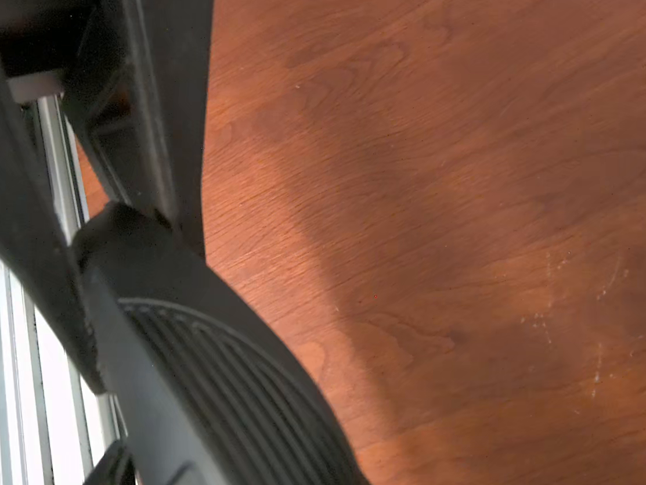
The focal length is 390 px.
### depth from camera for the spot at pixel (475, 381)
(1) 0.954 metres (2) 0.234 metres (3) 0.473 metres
2

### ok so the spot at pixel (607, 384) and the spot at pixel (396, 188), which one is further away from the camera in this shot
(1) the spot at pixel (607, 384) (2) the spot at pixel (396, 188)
2

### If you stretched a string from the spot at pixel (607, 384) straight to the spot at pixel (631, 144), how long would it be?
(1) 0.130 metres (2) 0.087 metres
1

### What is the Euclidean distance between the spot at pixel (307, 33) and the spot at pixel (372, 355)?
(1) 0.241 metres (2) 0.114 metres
1

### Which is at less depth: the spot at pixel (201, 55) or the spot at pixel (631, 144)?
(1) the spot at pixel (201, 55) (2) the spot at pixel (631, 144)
1

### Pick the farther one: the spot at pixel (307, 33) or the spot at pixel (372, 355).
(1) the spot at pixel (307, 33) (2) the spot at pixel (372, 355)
1

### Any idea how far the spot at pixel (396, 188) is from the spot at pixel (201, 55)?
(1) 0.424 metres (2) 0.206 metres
2

